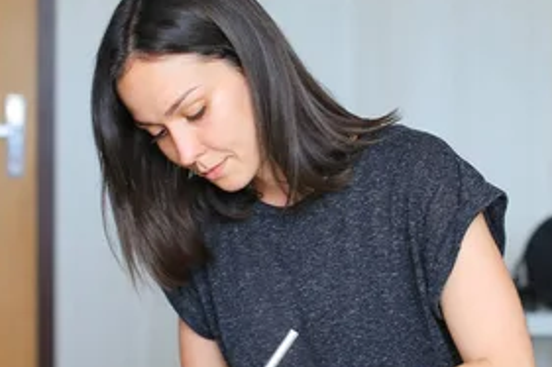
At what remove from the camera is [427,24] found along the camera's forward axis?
13.5 feet

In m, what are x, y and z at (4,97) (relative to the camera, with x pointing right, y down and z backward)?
(-0.78, -0.25, -4.08)

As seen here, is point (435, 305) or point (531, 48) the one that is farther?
point (531, 48)

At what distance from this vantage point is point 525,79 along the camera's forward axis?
13.6 feet

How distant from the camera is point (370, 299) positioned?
5.96 ft

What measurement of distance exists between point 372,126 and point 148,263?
0.34 meters

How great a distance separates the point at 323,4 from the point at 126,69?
246cm

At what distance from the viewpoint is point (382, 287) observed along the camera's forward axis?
71.4 inches

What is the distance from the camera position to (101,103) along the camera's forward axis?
5.83ft

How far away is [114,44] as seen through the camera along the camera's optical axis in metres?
1.70

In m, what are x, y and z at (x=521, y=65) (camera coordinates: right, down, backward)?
(0.72, -0.35, -4.13)

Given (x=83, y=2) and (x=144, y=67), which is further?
(x=83, y=2)

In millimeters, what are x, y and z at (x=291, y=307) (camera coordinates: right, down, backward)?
(21, 160, -1838)

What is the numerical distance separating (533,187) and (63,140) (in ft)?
4.51

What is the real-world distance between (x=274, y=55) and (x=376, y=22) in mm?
2449

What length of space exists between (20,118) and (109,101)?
2359mm

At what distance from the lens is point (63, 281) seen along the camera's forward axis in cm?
409

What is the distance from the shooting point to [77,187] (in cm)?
408

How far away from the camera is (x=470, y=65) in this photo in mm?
4127

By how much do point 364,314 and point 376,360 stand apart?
0.19ft

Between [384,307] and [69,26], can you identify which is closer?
[384,307]
